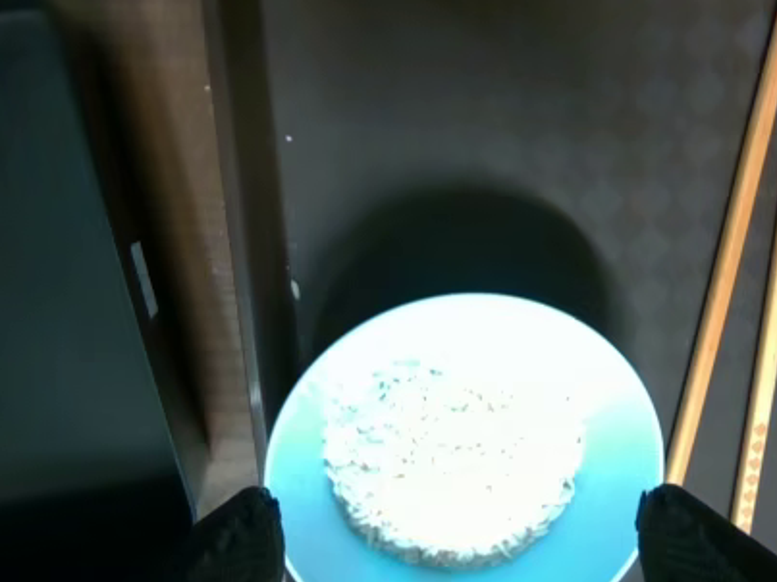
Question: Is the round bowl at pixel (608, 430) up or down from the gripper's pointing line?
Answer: down

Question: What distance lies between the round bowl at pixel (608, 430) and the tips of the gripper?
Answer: 13.1 cm

